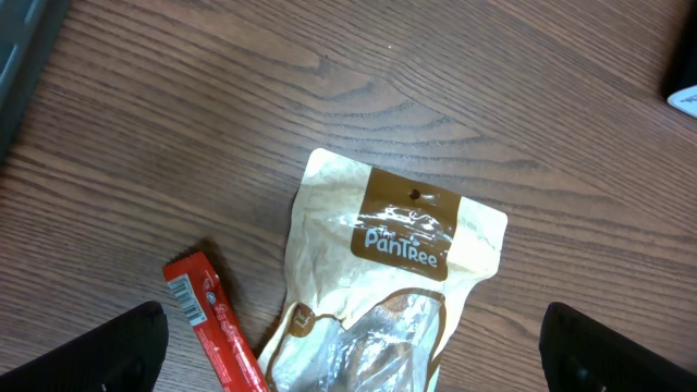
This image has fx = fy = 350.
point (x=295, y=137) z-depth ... 0.238 m
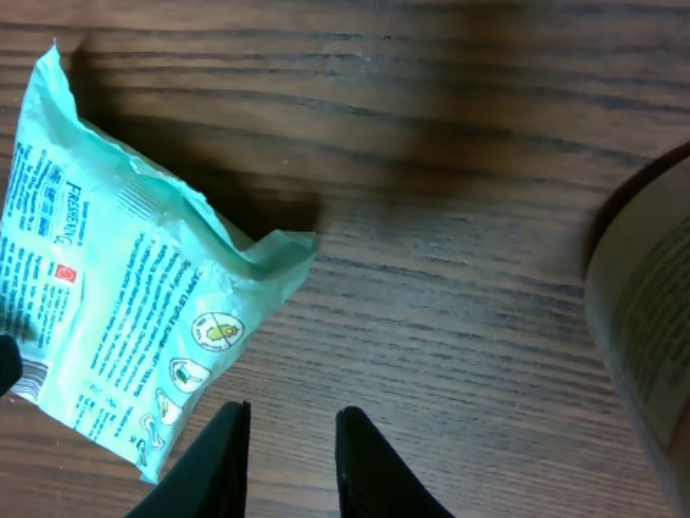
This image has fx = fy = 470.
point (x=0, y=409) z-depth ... 0.188 m
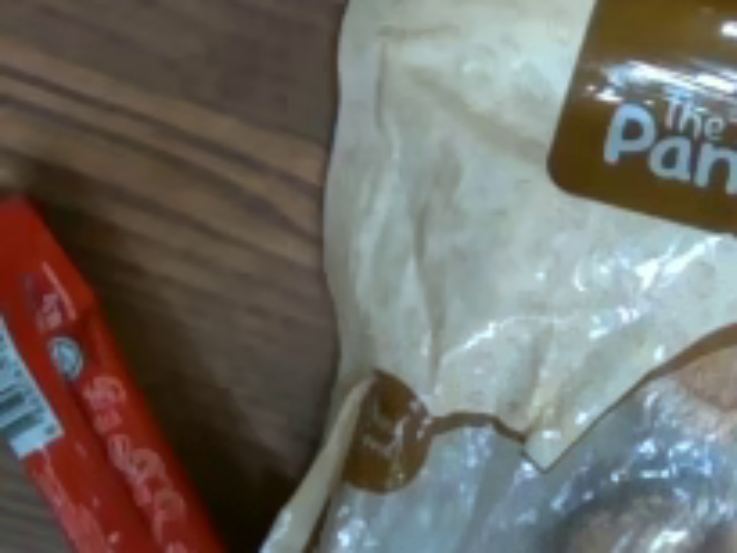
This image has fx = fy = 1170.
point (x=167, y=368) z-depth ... 0.240 m
